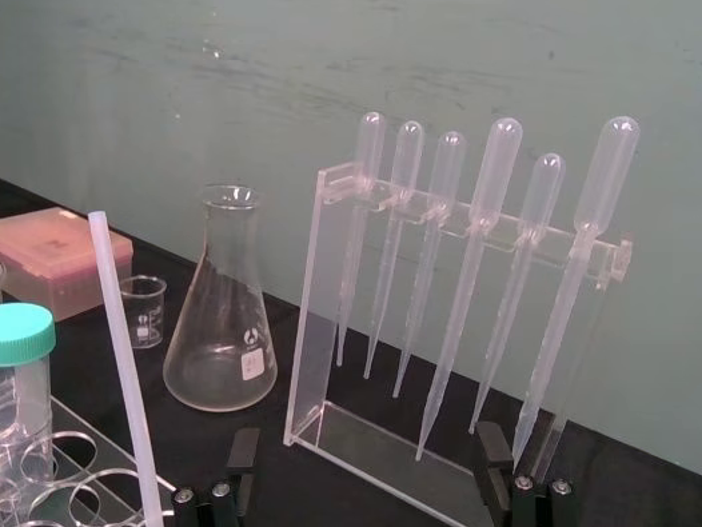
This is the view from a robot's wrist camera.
Query: Compute the depth of the tube rack @ (79, 494) in camera coordinates. Answer in cm. Format: JSON
Result: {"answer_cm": 27.2}
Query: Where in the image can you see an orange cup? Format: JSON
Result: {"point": null}
Query: Next: the spot at pixel (83, 78) or the spot at pixel (657, 447), which is closer to the camera? Format: JSON
Result: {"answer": "spot at pixel (657, 447)"}
